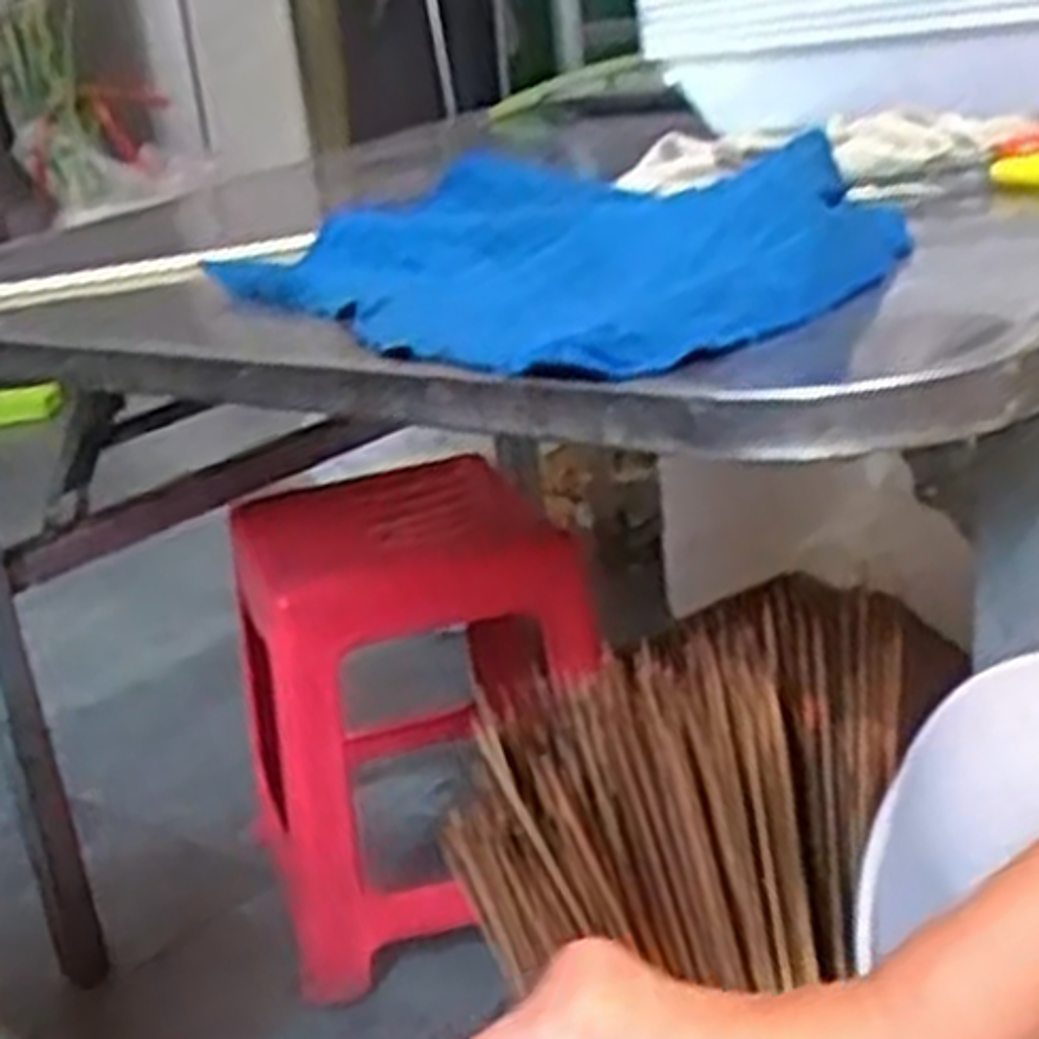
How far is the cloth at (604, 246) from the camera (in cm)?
69.2
